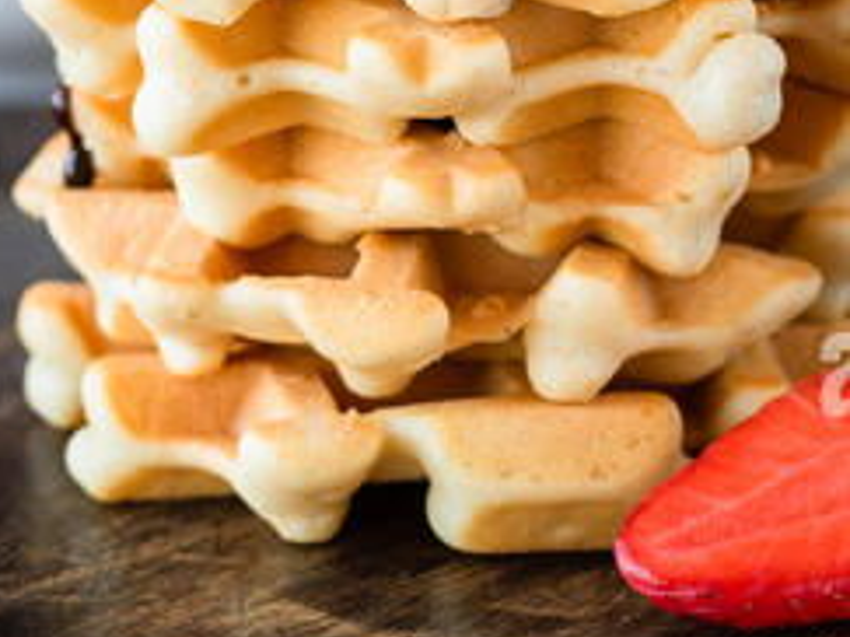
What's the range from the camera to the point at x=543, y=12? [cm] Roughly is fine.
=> 43
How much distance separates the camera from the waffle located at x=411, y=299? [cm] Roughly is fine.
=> 42
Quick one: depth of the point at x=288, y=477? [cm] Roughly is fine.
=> 43
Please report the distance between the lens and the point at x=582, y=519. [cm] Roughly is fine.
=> 44
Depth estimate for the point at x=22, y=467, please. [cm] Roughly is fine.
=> 47
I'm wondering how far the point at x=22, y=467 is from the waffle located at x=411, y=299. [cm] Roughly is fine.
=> 7
